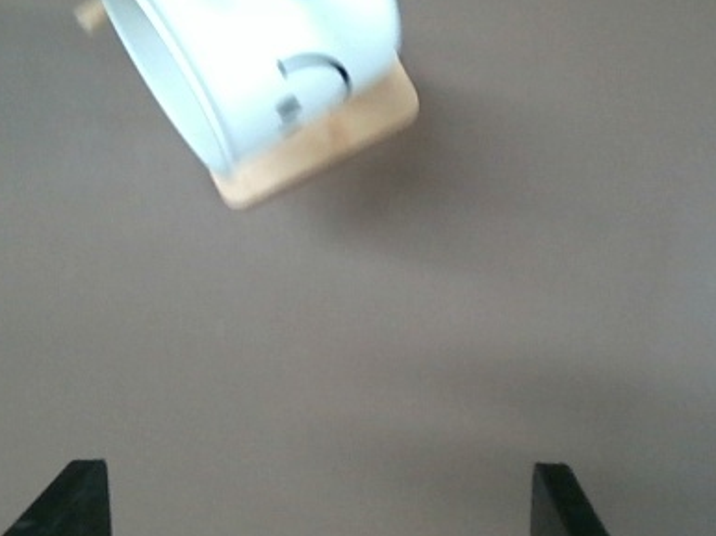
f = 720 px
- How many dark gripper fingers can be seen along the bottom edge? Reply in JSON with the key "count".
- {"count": 2}
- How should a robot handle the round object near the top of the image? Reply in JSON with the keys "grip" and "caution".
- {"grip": "Close the fingers gently and evenly on its sides or wall", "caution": "It may be breakable, so avoid squeezing hard or knocking it over"}
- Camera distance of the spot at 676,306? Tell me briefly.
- Around 20.5 inches.
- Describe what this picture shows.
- A white cup-like container with a dark marking sits beside or on a light wooden piece at the top left. The rest of the view is mostly a plain grey-brown surface with soft shadows, and dark gripper tips show at the bottom. The image is somewhat blurry.
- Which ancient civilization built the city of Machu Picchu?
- The Inca
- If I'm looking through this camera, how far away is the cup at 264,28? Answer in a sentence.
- The cup at 264,28 sits about 9.4 inches away.
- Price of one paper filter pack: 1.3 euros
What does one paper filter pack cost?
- 1.3 euros
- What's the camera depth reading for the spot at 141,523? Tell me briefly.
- 21.2 inches or so.
